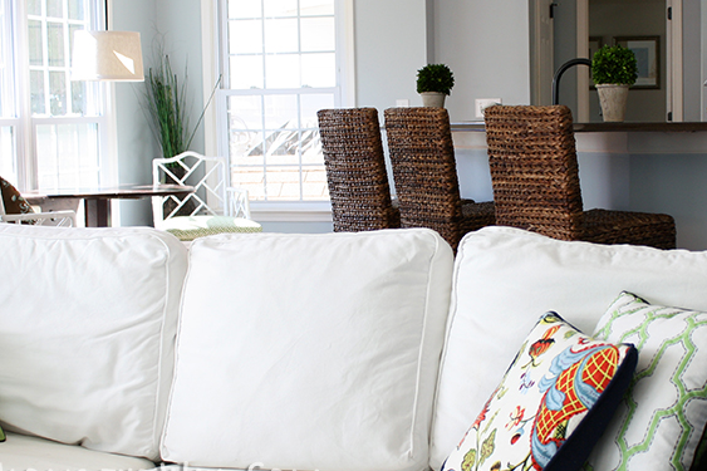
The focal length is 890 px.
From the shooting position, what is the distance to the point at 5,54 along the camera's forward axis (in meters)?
5.24

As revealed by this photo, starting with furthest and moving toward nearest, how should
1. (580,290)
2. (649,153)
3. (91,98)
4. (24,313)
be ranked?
(91,98) → (649,153) → (24,313) → (580,290)

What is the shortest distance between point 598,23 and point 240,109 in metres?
4.02

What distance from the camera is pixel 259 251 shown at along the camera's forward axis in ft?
6.43

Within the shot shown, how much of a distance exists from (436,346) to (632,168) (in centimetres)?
227

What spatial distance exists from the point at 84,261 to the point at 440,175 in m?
1.93

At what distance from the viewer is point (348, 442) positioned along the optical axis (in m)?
1.77

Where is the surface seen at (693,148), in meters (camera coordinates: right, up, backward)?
(1.38, 0.35, -3.54)

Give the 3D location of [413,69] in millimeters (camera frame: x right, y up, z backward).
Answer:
(427, 1174, -6235)

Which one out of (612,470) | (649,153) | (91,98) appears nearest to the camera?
(612,470)

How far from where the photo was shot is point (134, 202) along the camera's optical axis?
641 centimetres

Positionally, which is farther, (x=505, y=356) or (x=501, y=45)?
(x=501, y=45)

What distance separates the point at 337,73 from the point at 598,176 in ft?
9.17

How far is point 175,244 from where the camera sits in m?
2.04

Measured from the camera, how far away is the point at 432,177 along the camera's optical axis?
369 cm

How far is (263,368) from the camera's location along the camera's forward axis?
1839mm

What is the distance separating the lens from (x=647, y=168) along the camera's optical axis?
3738 mm

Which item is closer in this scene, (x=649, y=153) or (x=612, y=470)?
(x=612, y=470)

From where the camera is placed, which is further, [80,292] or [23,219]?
[23,219]

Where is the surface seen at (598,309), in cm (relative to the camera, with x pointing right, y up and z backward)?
(47, -14, -169)

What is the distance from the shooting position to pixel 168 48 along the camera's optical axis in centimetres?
660

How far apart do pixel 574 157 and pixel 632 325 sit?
171 centimetres

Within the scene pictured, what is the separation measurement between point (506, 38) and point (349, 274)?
4.79 m
